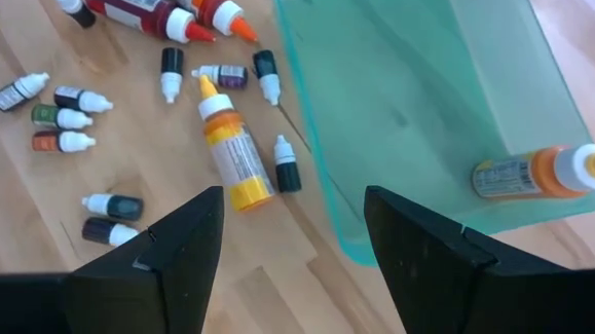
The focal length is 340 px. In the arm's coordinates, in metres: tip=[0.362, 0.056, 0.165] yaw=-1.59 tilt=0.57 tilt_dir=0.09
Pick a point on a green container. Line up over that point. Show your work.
Green container: pixel (425, 99)
Spot straight below the gripper: (296, 214)
Gap right in the picture ≈ 0.118 m
Gap up in the picture ≈ 0.102 m
Picture right, in the arm's axes = (cos(yaw), sin(yaw)) = (cos(-1.59), sin(-1.59)) = (-0.019, -1.000)
Picture up, in the arm's axes = (-sin(yaw), cos(yaw)) = (1.000, -0.019)
Move = gap right × picture right + gap up × picture up = 0.118 × (-0.019, -1.000) + 0.102 × (1.000, -0.019) = (0.100, -0.120) m
Target = tip + move = (0.362, 0.056) + (0.100, -0.120) = (0.462, -0.064) m
Distance to move = √(0.100² + (-0.120)²) = 0.156 m
Lined up before moving (within 0.02 m)? 0.156 ≥ 0.02, so no
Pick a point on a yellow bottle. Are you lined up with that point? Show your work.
Yellow bottle: pixel (231, 151)
Spot straight below the gripper: (296, 214)
Gap right in the picture ≈ -0.049 m
Gap up in the picture ≈ 0.046 m
Picture right, in the arm's axes = (cos(yaw), sin(yaw)) = (cos(-1.59), sin(-1.59)) = (-0.019, -1.000)
Picture up, in the arm's axes = (-sin(yaw), cos(yaw)) = (1.000, -0.019)
Move = gap right × picture right + gap up × picture up = -0.049 × (-0.019, -1.000) + 0.046 × (1.000, -0.019) = (0.047, 0.048) m
Target = tip + move = (0.362, 0.056) + (0.047, 0.048) = (0.409, 0.104) m
Distance to move = √(0.047² + 0.048²) = 0.067 m
Lined up (within 0.02 m)? 0.067 ≥ 0.02, so no
